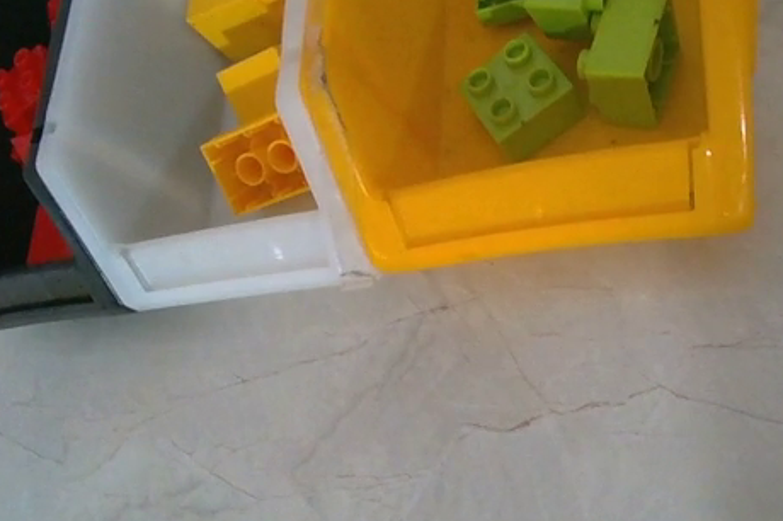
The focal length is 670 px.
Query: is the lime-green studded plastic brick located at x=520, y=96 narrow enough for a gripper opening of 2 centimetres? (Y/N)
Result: N
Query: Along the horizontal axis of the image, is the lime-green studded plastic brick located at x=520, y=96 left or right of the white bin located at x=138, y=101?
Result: right
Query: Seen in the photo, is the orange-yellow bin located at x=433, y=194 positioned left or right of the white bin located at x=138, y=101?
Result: right
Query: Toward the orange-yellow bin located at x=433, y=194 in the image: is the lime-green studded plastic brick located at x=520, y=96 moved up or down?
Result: down
